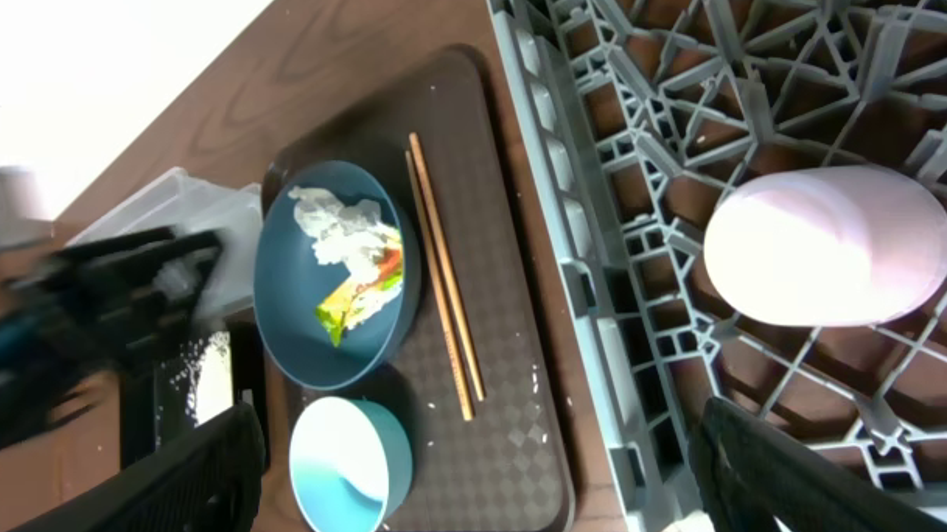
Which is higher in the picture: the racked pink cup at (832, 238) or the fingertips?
the racked pink cup at (832, 238)
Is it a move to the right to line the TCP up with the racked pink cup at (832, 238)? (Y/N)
Y
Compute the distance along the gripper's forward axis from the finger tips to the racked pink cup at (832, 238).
~87 mm
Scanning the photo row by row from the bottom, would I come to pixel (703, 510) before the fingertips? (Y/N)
Y
